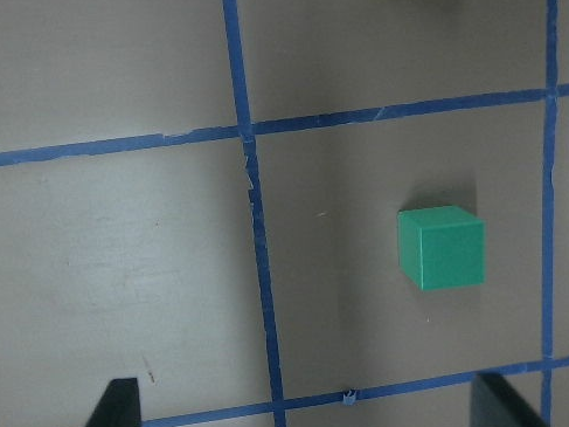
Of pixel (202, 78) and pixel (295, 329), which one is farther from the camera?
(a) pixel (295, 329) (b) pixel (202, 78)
a

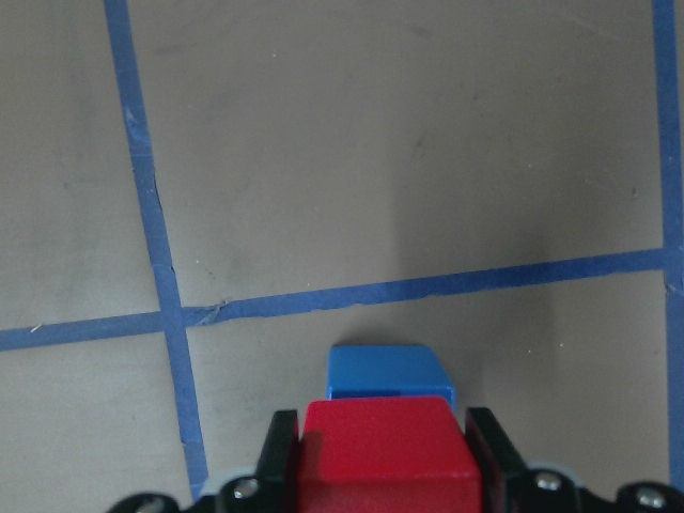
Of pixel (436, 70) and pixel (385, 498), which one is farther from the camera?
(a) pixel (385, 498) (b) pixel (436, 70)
b

